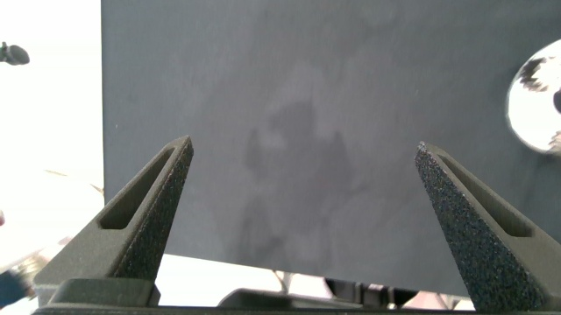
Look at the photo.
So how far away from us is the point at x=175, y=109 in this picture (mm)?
About 381 mm.

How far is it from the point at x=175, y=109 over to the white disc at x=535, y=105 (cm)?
About 45.3 cm.

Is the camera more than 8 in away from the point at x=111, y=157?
Yes.

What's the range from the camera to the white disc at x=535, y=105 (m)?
About 0.344 m.

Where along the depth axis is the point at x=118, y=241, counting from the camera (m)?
About 0.071 m.

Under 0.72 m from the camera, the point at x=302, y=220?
Yes.

